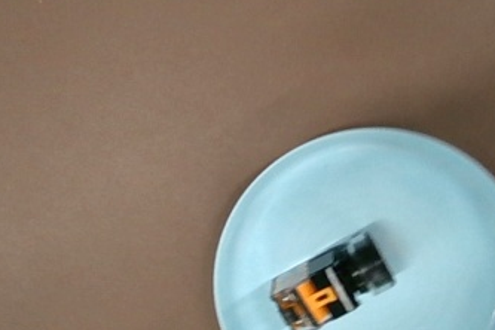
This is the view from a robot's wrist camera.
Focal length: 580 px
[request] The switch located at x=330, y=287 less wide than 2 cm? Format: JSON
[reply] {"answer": false}
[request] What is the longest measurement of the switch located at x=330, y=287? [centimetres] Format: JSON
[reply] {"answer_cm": 6.6}
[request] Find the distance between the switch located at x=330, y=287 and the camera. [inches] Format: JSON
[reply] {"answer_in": 12.6}
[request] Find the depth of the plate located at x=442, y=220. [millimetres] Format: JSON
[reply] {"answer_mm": 339}
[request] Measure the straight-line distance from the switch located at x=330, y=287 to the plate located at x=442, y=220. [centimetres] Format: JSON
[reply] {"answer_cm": 7.9}
